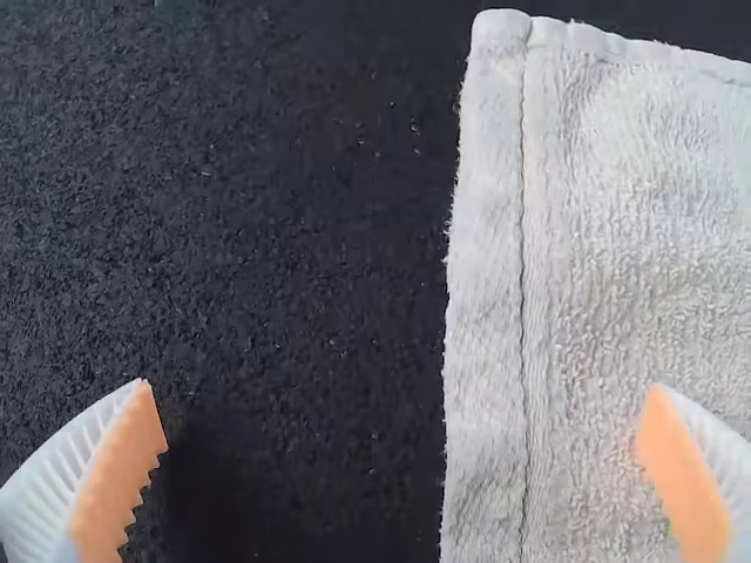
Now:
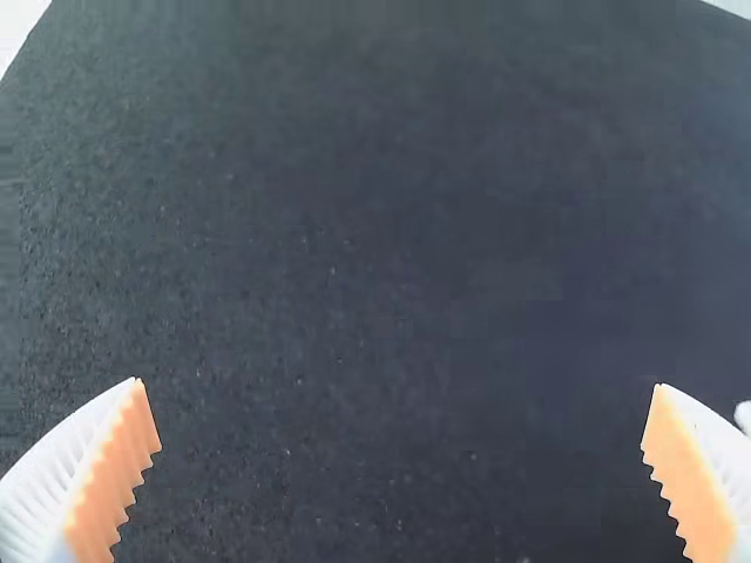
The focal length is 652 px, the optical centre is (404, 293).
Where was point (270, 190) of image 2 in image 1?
[338, 28]
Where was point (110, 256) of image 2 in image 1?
[34, 211]
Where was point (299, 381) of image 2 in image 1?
[419, 483]
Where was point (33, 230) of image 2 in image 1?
out of view
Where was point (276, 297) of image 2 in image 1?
[359, 270]
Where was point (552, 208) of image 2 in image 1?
out of view
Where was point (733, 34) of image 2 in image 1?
out of view
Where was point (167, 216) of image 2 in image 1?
[135, 109]
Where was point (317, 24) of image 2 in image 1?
out of view
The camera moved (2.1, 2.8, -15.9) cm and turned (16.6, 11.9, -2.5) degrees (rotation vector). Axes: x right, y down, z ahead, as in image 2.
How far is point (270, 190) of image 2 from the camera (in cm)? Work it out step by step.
In image 1: (338, 28)
Lens distortion: too large to triangulate
Estimated depth: about 31.2 cm
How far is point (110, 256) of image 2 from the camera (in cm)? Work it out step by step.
In image 1: (34, 211)
Lens distortion: too large to triangulate
Estimated depth: about 27.0 cm
